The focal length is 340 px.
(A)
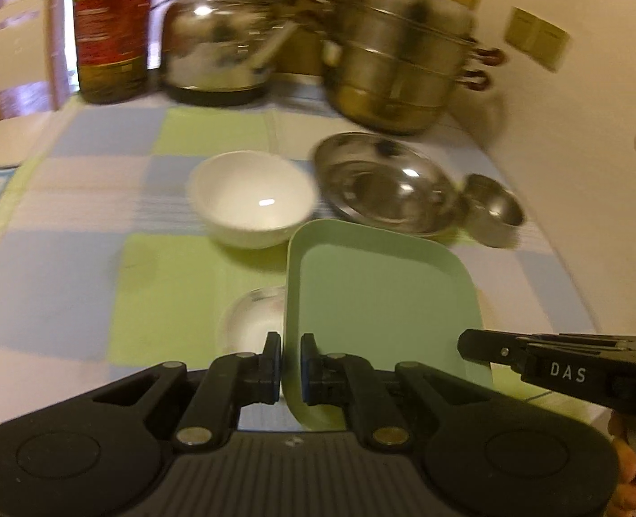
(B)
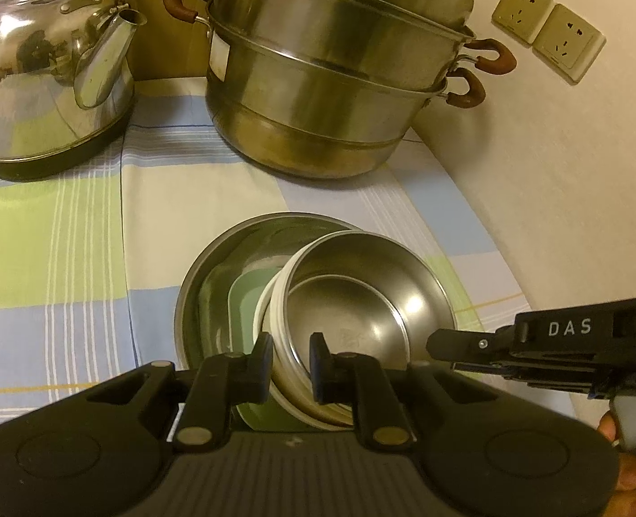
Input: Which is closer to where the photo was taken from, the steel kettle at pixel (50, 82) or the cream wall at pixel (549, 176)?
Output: steel kettle
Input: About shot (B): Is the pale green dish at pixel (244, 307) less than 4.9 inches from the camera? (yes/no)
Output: no
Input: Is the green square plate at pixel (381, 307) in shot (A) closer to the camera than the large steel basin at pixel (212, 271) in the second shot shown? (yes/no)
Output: yes
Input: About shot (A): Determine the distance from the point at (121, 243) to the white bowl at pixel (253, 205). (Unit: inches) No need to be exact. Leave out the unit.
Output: 6
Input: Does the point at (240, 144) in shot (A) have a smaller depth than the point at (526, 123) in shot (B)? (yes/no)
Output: no
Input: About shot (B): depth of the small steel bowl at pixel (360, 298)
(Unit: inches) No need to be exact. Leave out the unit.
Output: 9
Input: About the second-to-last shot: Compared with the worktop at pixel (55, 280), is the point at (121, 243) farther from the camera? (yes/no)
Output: yes
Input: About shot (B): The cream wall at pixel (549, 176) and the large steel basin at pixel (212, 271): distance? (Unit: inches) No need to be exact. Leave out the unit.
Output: 17
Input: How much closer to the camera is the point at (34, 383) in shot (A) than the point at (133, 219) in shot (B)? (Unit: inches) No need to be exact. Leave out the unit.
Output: 3
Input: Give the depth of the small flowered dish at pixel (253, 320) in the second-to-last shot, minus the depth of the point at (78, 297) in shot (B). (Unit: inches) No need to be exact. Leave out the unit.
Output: 3
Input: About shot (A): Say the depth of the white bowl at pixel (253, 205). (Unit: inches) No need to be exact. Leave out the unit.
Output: 14
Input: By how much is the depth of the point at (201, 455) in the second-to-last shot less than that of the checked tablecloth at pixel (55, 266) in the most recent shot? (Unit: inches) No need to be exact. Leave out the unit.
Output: 7
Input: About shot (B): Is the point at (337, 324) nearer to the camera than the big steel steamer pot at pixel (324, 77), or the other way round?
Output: point at (337, 324)
